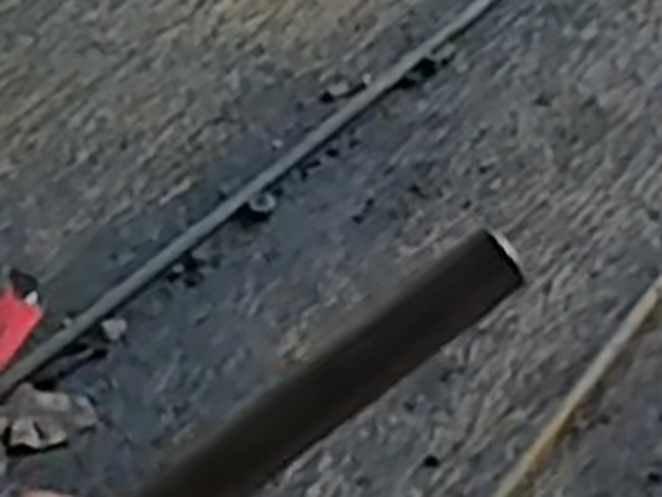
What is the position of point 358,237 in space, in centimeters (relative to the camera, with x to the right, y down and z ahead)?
(2.1, -0.8, 110.1)

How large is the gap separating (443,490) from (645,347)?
17.5 cm

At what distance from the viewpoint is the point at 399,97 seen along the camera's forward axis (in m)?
1.200

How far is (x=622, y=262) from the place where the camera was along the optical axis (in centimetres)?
105.3

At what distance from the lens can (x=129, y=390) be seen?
1.032 m

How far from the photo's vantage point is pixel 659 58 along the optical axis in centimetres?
119.3

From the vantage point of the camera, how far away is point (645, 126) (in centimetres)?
114.7

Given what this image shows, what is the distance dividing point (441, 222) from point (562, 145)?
0.403 ft

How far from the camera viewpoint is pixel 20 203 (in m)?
1.160

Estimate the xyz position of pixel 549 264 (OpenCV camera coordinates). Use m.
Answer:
(0.160, 0.012, 1.067)

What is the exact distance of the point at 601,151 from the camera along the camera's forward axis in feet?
3.729

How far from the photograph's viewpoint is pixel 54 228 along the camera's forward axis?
1137 millimetres

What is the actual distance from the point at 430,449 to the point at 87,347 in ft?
0.862

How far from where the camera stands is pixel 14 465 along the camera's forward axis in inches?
39.24

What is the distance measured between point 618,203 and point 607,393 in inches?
7.11

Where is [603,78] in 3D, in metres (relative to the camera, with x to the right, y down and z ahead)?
(0.223, -0.139, 1.189)
